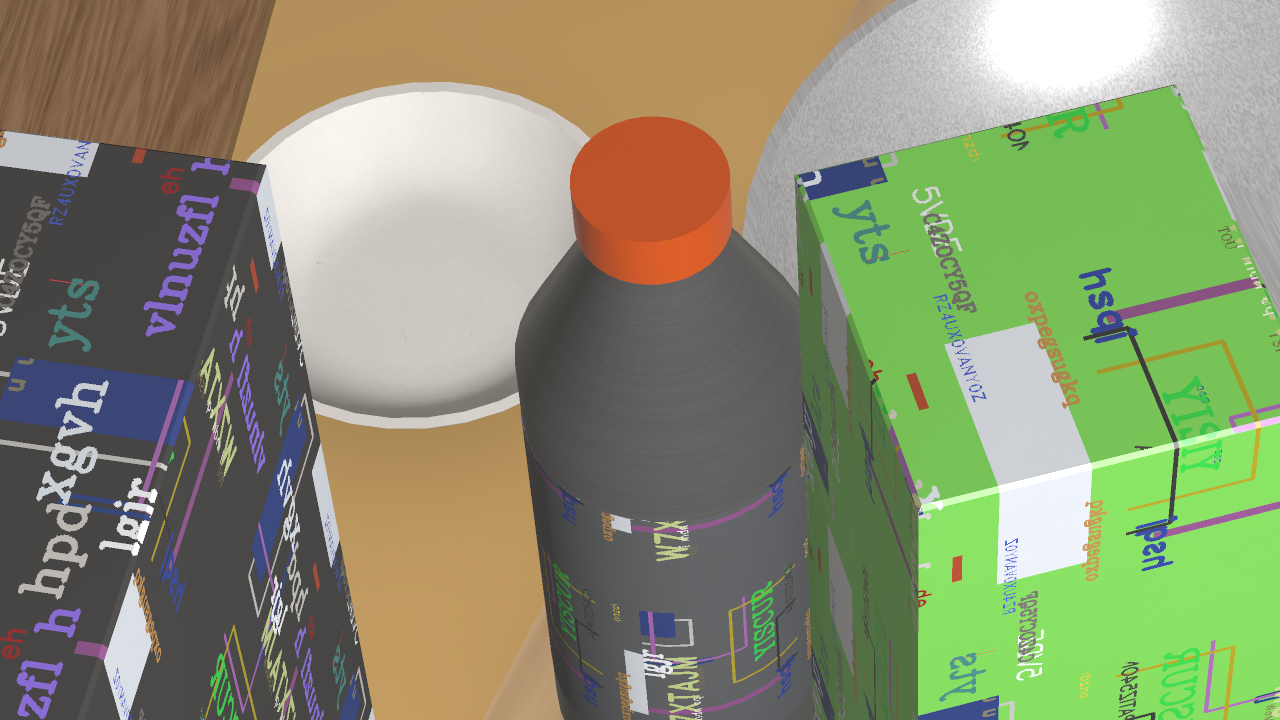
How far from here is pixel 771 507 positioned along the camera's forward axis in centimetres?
84.6

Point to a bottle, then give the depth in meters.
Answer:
(667, 445), 0.819 meters

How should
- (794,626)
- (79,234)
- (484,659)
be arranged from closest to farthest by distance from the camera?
(79,234), (794,626), (484,659)

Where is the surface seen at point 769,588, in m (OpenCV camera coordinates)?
(0.026, 0.047, 0.868)

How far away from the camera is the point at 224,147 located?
1874 millimetres

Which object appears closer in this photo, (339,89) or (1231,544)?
(1231,544)

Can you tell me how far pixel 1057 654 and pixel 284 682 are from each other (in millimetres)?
136

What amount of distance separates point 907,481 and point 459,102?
0.333m

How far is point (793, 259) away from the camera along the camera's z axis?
968 millimetres

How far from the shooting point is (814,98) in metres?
0.982

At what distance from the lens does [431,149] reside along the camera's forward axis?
1.022 meters

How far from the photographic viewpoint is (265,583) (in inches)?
27.82

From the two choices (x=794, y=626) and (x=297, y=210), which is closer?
(x=794, y=626)

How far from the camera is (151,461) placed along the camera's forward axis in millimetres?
637

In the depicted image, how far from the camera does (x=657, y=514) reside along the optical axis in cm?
83.4

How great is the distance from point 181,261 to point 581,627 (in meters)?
0.241

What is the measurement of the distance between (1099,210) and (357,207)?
12.44 inches

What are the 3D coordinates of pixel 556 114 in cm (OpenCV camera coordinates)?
(-2.0, -5.8, 101.2)
